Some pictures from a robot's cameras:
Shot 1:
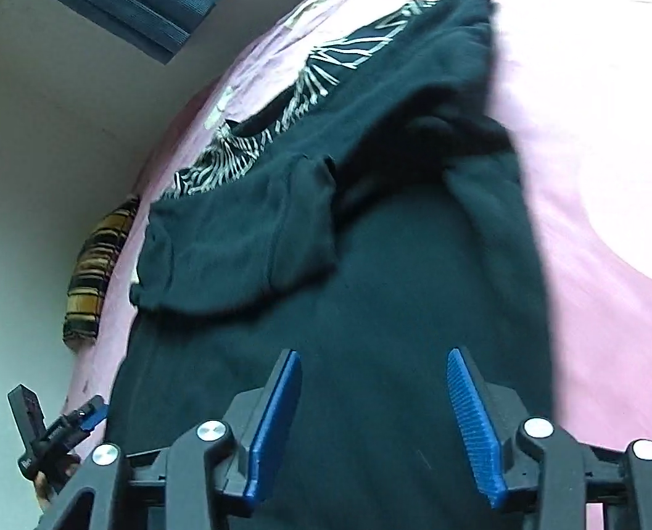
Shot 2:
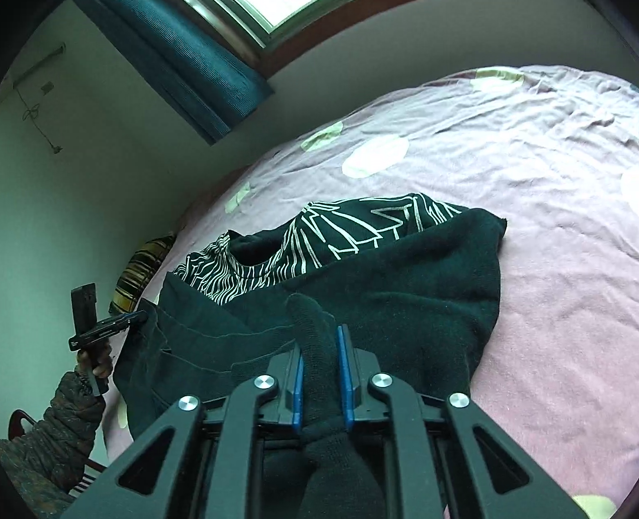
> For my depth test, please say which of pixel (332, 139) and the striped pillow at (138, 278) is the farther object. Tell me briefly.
I think the striped pillow at (138, 278).
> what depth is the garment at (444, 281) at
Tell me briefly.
Maybe 14.5 cm.
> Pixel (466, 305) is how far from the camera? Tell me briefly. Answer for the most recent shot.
It's roughly 12.8 cm from the lens.
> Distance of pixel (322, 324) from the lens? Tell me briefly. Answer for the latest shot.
About 11.8 cm.
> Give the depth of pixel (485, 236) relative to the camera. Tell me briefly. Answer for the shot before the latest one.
It's 14.7 cm away.
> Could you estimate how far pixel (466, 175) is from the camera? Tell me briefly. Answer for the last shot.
21.6 cm, roughly.
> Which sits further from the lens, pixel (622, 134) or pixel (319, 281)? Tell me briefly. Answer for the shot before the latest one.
Looks like pixel (319, 281).
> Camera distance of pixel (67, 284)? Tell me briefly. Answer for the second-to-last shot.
I'd say 108.0 cm.
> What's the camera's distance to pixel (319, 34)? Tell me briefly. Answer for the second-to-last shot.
The depth is 49.5 cm.
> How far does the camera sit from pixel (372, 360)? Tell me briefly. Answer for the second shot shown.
Estimated at 9.1 cm.
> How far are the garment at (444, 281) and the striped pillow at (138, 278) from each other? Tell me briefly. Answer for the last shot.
My estimate is 95.4 cm.
